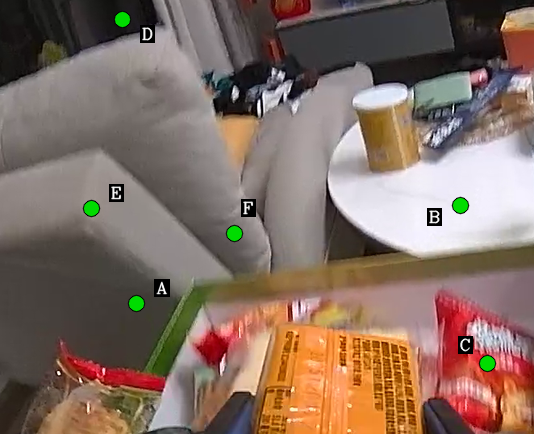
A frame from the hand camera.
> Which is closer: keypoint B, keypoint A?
Keypoint A.
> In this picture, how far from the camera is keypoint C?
Approx. 12.6 in.
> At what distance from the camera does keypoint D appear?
Approx. 88.8 in.
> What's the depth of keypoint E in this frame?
Approx. 19.1 in.
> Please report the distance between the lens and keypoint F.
Approx. 27.2 in.
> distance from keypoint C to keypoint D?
Approx. 88.2 in.
